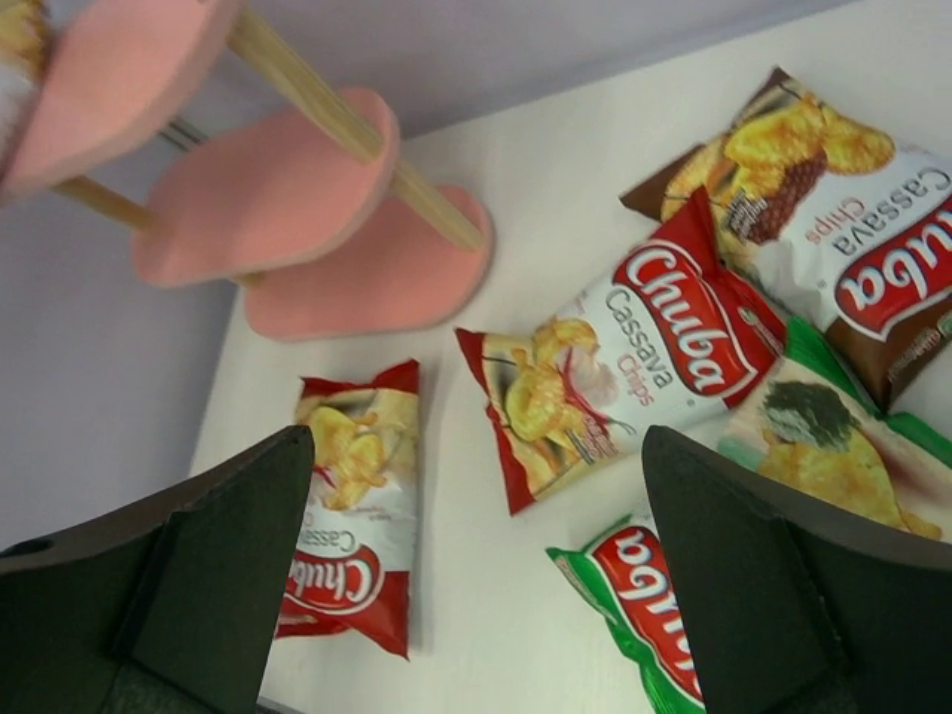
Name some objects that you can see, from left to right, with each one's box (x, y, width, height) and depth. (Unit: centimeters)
1. pink tiered shelf: [0, 0, 494, 341]; 51.7 cm
2. red chip bag: [277, 360, 142, 297]; 53.8 cm
3. red chip bag: [457, 190, 327, 325]; 44.3 cm
4. green chip bag: [547, 515, 158, 199]; 39.8 cm
5. brown chip bag: [622, 68, 330, 341]; 39.4 cm
6. green chip bag: [718, 318, 234, 225]; 36.5 cm

